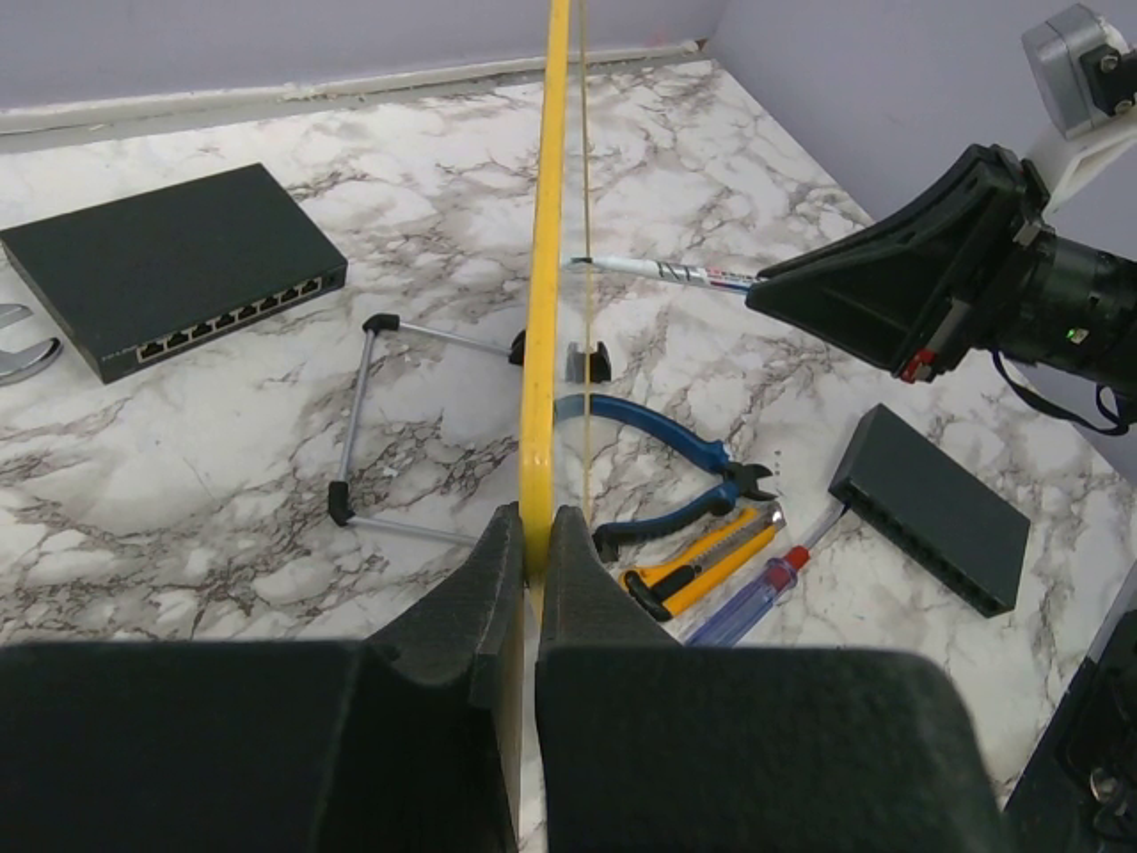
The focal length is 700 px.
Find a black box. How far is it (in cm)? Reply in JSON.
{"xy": [144, 276], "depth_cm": 40.0}
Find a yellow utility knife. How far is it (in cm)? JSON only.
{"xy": [665, 587], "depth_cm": 42.1}
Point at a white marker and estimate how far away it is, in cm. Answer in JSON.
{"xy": [700, 276], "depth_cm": 37.0}
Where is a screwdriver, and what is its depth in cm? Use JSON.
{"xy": [755, 599], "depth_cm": 44.8}
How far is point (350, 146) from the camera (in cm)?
54.5
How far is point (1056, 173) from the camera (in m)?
0.283
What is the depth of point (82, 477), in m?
0.354
